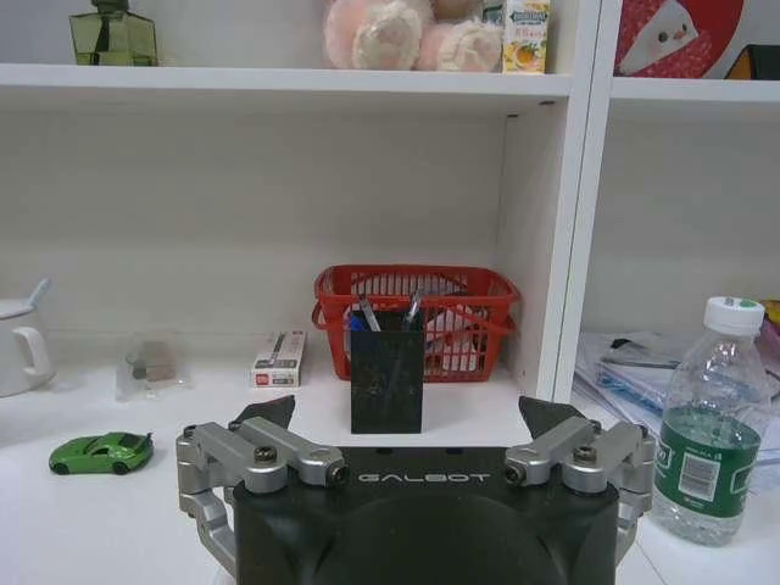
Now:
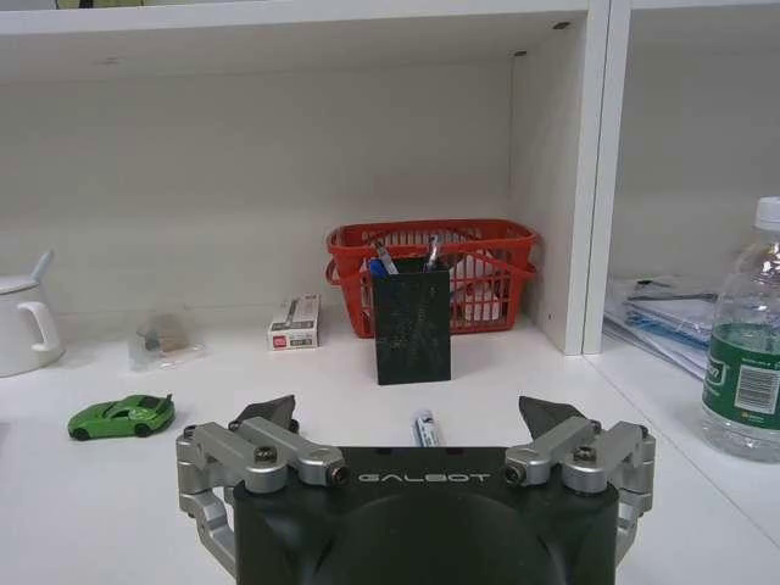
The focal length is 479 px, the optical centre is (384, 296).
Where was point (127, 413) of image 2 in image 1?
[106, 451]
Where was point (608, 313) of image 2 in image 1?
[580, 371]
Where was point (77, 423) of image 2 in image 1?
[58, 458]
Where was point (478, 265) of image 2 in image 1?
[457, 319]
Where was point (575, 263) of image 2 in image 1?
[548, 327]
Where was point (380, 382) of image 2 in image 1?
[353, 430]
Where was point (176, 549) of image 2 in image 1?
out of view
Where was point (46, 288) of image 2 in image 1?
[42, 310]
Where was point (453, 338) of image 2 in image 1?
[428, 388]
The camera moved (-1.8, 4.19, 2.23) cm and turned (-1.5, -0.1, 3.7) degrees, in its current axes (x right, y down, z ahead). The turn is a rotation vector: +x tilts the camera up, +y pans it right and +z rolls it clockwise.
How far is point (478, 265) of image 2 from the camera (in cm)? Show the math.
Match in image 1: (457, 319)
Lens distortion: small
With the camera's turn undone = (457, 319) rotated by (1.5, 0.1, -3.7) degrees = (459, 302)
Parallax in y = 302 - 265 = 37 px
Pixels from centre = 302 - 296 = 6 px
Depth = (focal length * move down - pixels from centre * move ahead) / parallax = (479 * 4.19 - 6 * 2.23) / 37 = (2007.01 - 13.38) / 37 = 1993.63 / 37 = 53.9 cm
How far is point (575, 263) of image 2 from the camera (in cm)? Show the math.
Match in image 1: (548, 327)
Lens distortion: small
With the camera's turn undone = (548, 327) rotated by (1.5, 0.1, -3.7) degrees = (550, 304)
Parallax in y = 304 - 263 = 41 px
Pixels from centre = 304 - 296 = 8 px
Depth = (focal length * move down - pixels from centre * move ahead) / parallax = (479 * 4.19 - 8 * 2.23) / 41 = (2007.01 - 17.84) / 41 = 1989.17 / 41 = 48.5 cm
